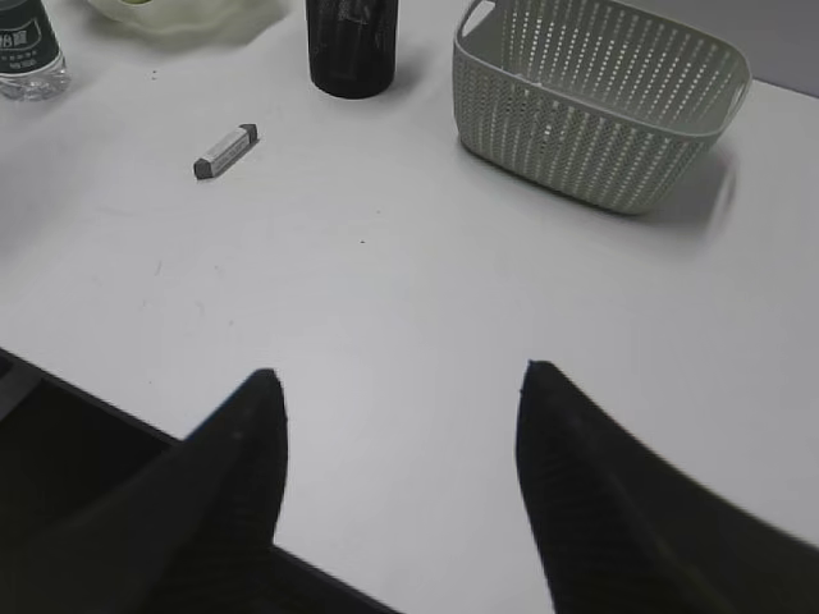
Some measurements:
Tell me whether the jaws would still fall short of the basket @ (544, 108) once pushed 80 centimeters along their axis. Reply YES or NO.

NO.

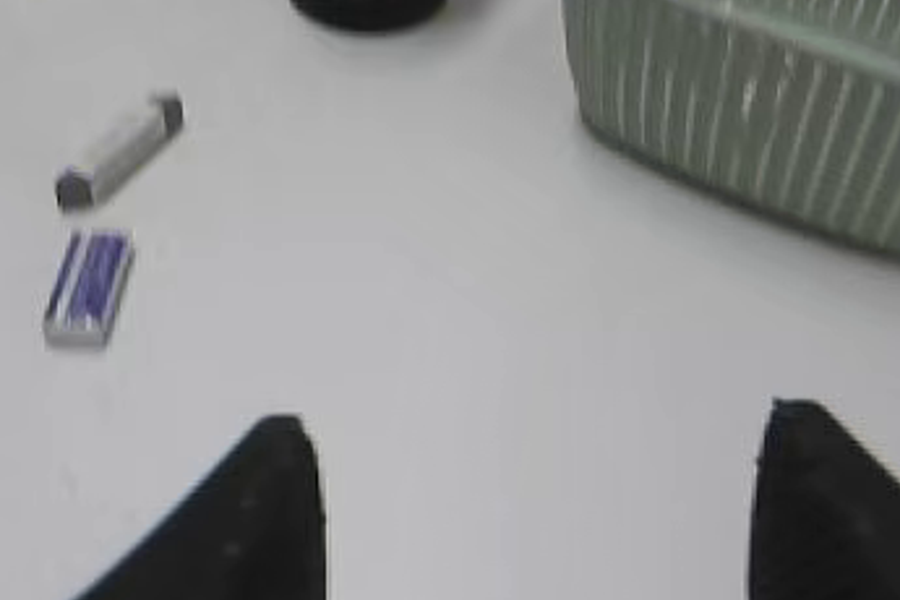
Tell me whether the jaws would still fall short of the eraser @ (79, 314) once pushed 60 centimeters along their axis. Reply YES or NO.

NO.

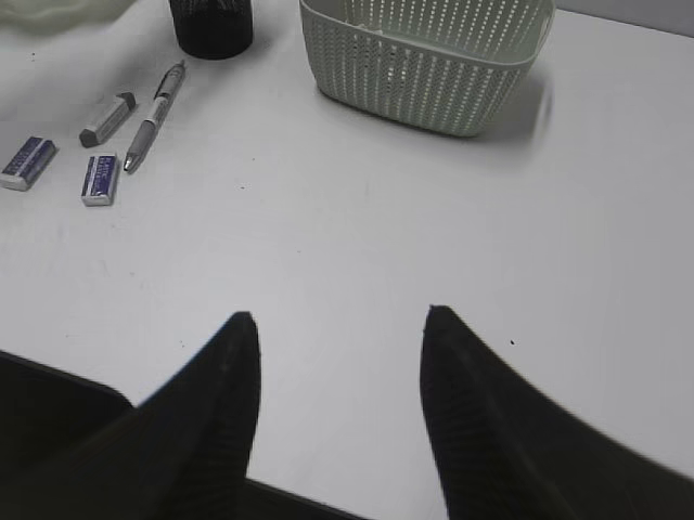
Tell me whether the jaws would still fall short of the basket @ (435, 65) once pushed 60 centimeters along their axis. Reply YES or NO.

NO.

